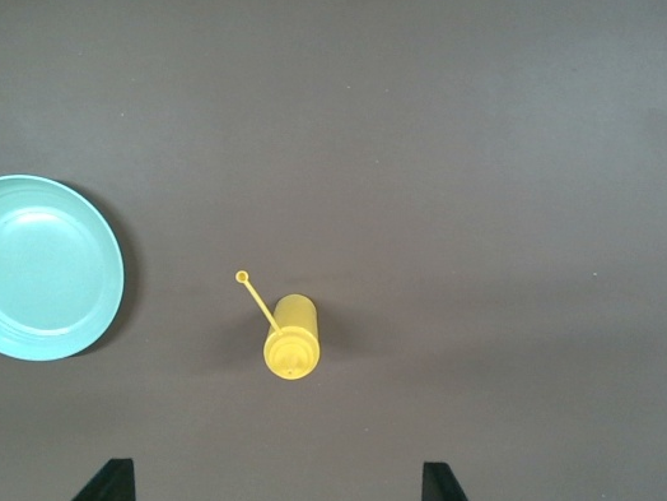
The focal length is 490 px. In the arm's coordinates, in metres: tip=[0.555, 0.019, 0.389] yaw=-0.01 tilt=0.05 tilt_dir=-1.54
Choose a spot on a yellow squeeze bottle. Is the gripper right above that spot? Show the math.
Yellow squeeze bottle: at (290, 346)
Where the gripper would land: (301, 291)
Gap right in the picture ≈ -0.007 m
Gap up in the picture ≈ -0.023 m
Picture right, in the arm's axes = (cos(yaw), sin(yaw)) = (cos(-0.01), sin(-0.01)) = (1.000, -0.010)
Picture up, in the arm's axes = (-sin(yaw), cos(yaw)) = (0.010, 1.000)
Move = gap right × picture right + gap up × picture up = -0.007 × (1.000, -0.010) + (-0.023) × (0.010, 1.000) = (-0.007, -0.023) m
Goal = tip + move = (0.555, 0.019) + (-0.007, -0.023) = (0.548, -0.004) m
Distance to move = √((-0.007)² + (-0.023)²) = 0.024 m
Lined up (within 0.02 m)? 0.024 ≥ 0.02, so no
